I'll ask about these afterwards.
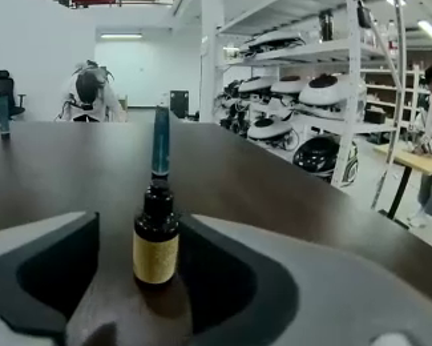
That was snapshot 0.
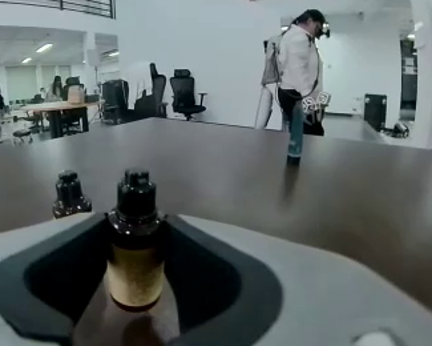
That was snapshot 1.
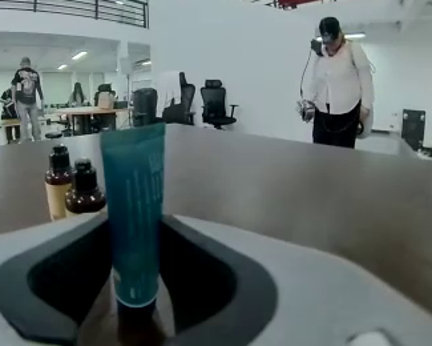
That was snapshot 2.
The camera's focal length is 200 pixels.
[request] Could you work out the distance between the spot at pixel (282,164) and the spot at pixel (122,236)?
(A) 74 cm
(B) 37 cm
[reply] B
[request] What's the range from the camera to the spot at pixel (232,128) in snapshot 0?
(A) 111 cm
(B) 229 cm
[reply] B
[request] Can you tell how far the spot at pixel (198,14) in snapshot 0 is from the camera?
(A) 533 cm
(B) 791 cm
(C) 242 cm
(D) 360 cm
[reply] D
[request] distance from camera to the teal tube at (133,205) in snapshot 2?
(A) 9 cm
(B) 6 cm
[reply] A
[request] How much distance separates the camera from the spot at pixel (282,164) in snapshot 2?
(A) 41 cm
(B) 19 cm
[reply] A
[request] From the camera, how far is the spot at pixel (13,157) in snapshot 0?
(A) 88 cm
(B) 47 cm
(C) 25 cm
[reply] C
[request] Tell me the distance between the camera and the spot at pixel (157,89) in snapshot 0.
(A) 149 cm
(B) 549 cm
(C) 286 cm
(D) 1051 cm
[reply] B
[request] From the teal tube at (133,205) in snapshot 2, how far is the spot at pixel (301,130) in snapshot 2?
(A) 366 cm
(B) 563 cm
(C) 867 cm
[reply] A
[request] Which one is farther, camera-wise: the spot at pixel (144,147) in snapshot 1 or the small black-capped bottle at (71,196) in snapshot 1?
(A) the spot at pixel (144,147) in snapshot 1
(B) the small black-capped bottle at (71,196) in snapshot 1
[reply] A
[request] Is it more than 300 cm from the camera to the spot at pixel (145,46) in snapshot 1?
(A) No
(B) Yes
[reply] B
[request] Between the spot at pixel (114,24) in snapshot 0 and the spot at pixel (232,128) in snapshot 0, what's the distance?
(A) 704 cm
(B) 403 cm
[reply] B
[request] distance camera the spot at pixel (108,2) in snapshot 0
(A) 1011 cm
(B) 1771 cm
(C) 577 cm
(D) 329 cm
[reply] D
